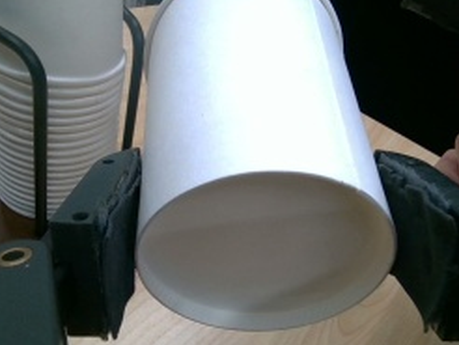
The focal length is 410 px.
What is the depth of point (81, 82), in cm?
20.0
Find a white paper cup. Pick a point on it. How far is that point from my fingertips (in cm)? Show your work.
Where the fingertips would meet: pixel (250, 200), depth ≈ 11.4 cm
White paper cup: pixel (267, 232), depth ≈ 8.7 cm
Ahead = object depth − fingertip depth = 8.7 − 11.4 = -2.7 cm
Right of the fingertips ≈ 0.1 cm
Down from the fingertips ≈ 0.5 cm
Straight-line distance = √(ahead² + right² + down²) = √((-2.7)² + 0.1² + 0.5²) = 2.7 cm
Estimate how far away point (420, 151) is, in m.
0.472
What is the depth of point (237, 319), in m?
0.099
